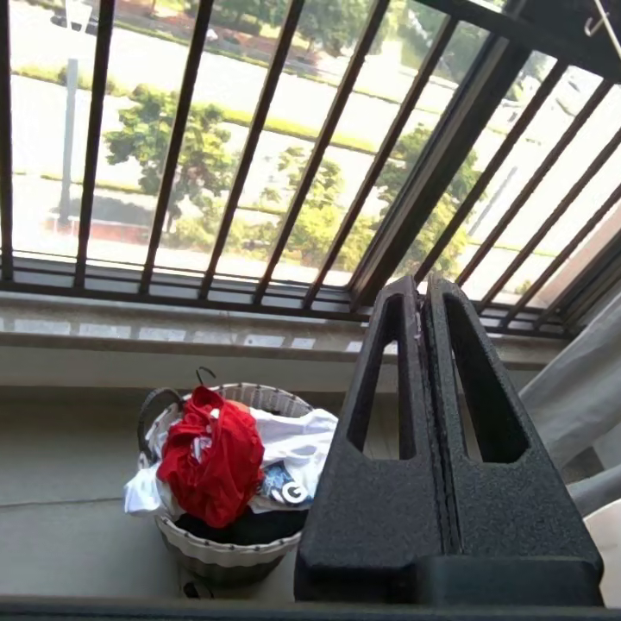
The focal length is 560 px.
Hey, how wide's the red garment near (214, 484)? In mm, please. 198
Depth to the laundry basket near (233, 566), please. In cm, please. 103.3
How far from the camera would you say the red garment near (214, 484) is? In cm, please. 95.7
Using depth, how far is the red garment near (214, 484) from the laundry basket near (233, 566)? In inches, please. 7.5
